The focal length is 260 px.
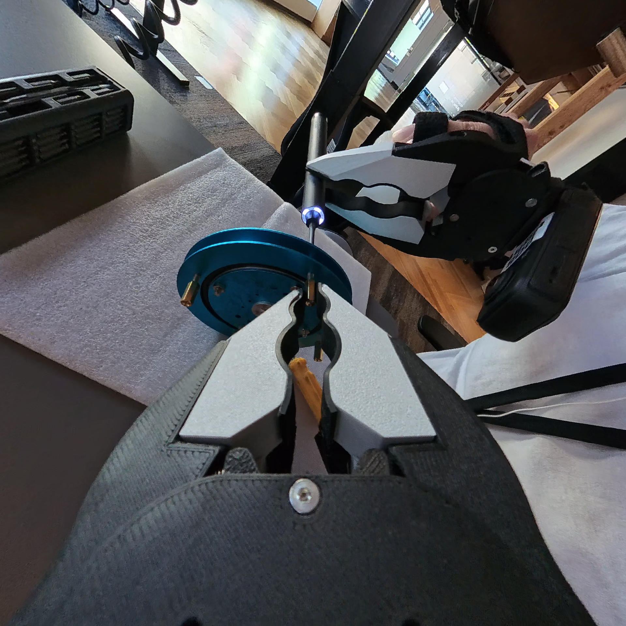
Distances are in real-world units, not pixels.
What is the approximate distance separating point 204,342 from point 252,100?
2675mm

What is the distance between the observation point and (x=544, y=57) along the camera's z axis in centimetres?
82.0

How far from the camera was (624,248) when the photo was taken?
0.24 m

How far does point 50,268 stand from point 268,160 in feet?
6.49

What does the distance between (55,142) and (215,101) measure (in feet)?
6.98

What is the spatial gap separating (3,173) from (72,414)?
0.574ft

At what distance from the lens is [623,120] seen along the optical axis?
116.80 inches

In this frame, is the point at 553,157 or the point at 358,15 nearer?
the point at 358,15

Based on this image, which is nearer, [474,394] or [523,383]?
[523,383]

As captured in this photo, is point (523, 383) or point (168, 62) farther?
point (168, 62)

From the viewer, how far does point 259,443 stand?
0.07 meters

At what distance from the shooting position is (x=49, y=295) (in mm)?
169

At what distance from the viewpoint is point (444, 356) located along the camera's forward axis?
0.34m

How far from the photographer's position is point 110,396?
0.16m

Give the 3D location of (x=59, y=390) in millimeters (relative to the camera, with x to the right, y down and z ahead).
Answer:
(-146, 45, 152)

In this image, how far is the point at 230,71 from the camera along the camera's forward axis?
2187 millimetres

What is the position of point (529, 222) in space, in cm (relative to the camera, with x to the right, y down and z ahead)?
(14.3, -6.0, 17.4)
